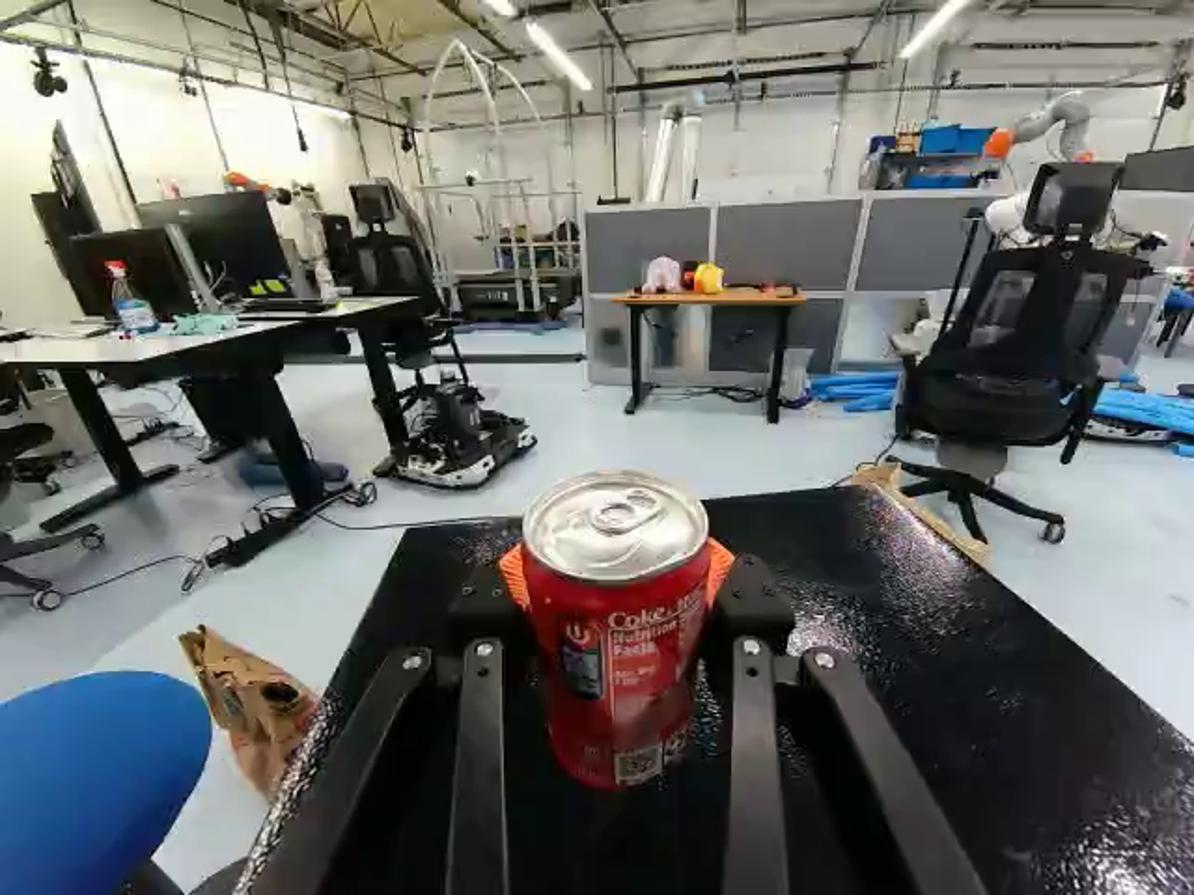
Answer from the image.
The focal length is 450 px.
Which sits further from the lens, the brown bag at <249, 700> or the red can at <616, 644>? the brown bag
How wide should I open the fingers to get around the red can at <616, 644>? 5.1 centimeters
Sanity check: how long is the red can at <616, 644> really? 11.4 centimeters
